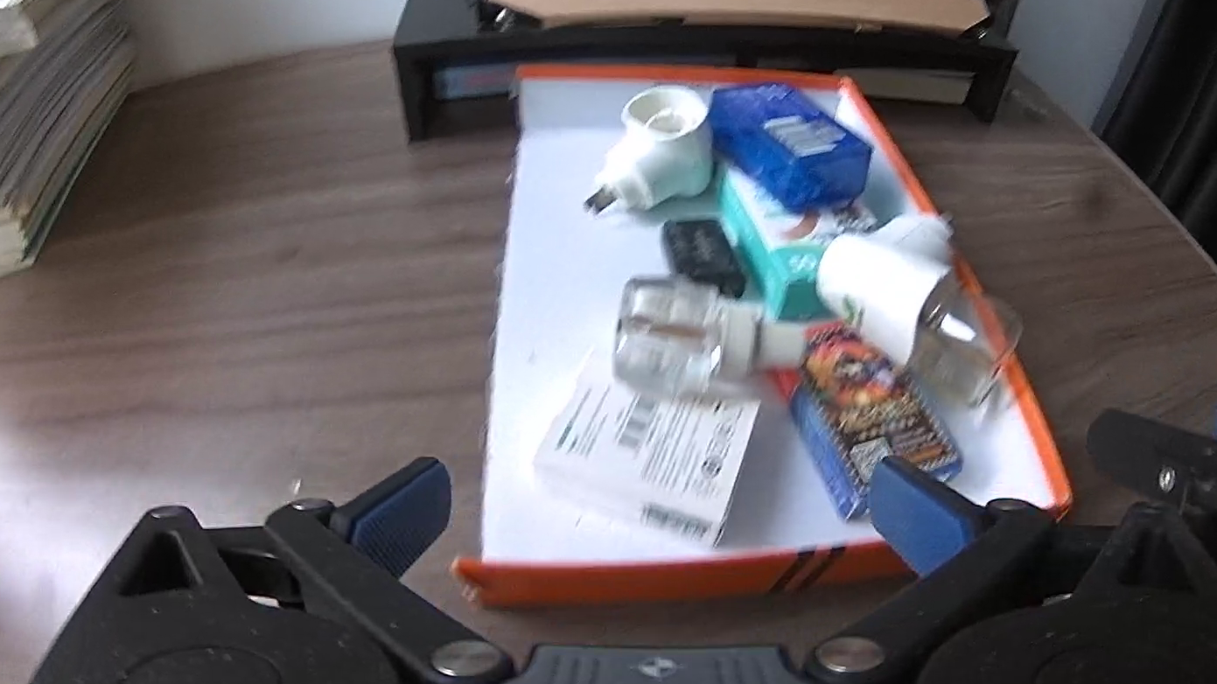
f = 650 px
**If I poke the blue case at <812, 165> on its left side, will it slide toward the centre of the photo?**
no

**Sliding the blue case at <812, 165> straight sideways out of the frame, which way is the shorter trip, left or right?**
right

